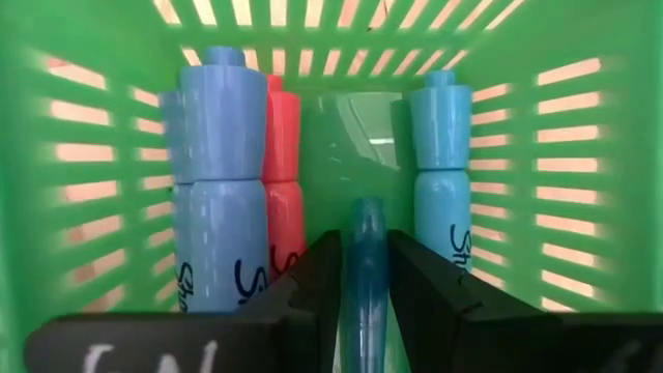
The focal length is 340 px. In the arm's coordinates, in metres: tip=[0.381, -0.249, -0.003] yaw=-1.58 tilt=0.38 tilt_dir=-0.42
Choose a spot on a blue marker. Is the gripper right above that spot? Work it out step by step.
Blue marker: pixel (366, 259)
Going straight down, the gripper lands at: (365, 247)
Gap right in the picture ≈ -0.002 m
Gap up in the picture ≈ -0.001 m
Picture right, in the arm's axes = (cos(yaw), sin(yaw)) = (cos(-1.58), sin(-1.58)) = (-0.009, -1.000)
Picture up, in the arm's axes = (-sin(yaw), cos(yaw)) = (1.000, -0.009)
Move = gap right × picture right + gap up × picture up = -0.002 × (-0.009, -1.000) + (-0.001) × (1.000, -0.009) = (-0.001, 0.002) m
New position = tip + move = (0.381, -0.249) + (-0.001, 0.002) = (0.380, -0.247) m
Distance to move = √((-0.001)² + 0.002²) = 0.002 m
Lined up (within 0.02 m)? 0.002 < 0.02, so yes
